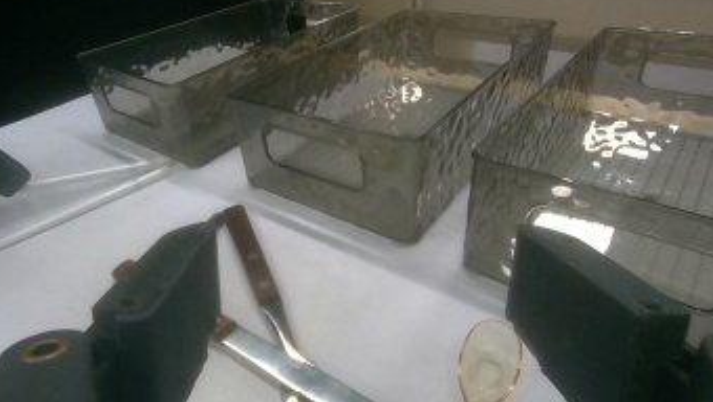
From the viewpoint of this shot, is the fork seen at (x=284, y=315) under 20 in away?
Yes
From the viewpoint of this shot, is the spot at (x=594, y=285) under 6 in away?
Yes
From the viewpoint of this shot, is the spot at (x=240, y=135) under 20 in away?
Yes
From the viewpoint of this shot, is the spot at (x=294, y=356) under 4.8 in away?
No
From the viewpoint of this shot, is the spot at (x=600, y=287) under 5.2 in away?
Yes
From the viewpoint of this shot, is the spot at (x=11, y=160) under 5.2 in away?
No
